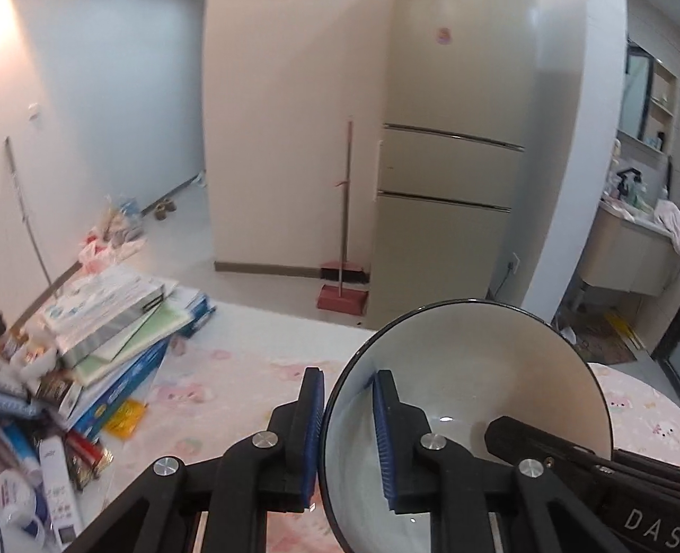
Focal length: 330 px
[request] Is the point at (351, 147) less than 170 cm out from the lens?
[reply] Yes
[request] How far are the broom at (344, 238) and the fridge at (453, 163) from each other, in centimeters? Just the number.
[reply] 61.5
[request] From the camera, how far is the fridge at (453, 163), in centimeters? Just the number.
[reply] 105.2
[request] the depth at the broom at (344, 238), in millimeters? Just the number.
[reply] 1485
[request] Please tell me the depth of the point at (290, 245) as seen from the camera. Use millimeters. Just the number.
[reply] 1822
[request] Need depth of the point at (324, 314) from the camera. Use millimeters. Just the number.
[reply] 1647
